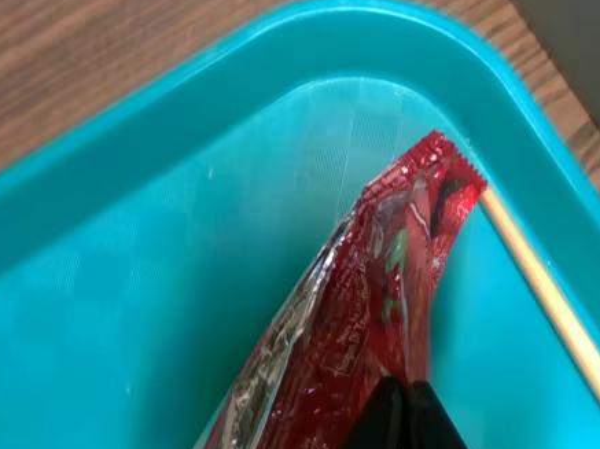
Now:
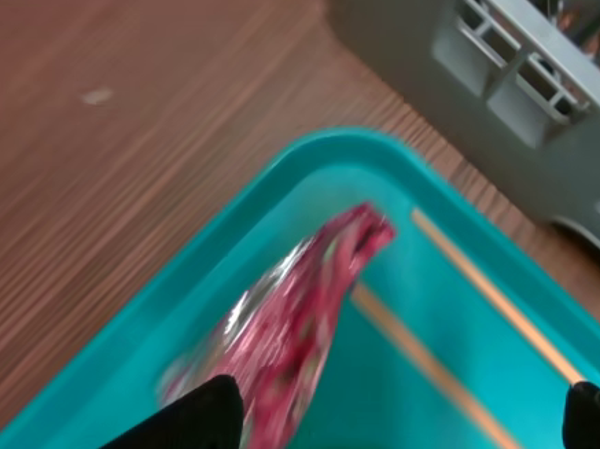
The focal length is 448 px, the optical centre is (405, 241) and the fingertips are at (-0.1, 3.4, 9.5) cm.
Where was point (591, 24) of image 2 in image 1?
out of view
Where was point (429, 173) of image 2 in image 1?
[532, 118]
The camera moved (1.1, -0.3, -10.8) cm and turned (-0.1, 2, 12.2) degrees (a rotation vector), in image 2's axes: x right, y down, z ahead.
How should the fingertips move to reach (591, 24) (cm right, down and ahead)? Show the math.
In image 1: out of view, so can't triangulate
Depth by eye ≈ 24.0 cm
Right of the camera ≈ 10.1 cm
Down from the camera ≈ -11.8 cm
Offset = (right, down, depth) - fingertips = (10.1, -11.8, 24.0) - (-0.1, 3.4, 9.5) = (10.2, -15.2, 14.5) cm
Would the fingertips close on that exact spot? no
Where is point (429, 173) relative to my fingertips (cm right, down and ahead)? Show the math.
In image 1: (532, 118)
Lens distortion: small
With the camera's turn undone = (532, 118) rotated by (0.1, -2, -12.2) degrees = (487, 96)
Parallax in y = 96 - 173 = -77 px
Pixels from centre = 96 - 241 = -145 px
Depth = (focal length · move down - pixels from centre · move ahead) / parallax = (448 · (-0.3) - (-145) · (-10.8)) / (-77) = (-134.4 - 1566) / (-77) = -1700.4 / (-77) = 22.1 cm
Right of the camera = (x - centre x) · depth / focal length = (429 - 405) · 22.1 / 448 = 1.2 cm
Down from the camera = (y - centre y) · depth / focal length = (173 - 241) · 22.1 / 448 = -3.4 cm
Offset = (right, down, depth) - fingertips = (1.2, -3.4, 22.1) - (-0.1, 3.4, 9.5) = (1.3, -6.8, 12.6) cm
Would the fingertips close on that exact spot? no
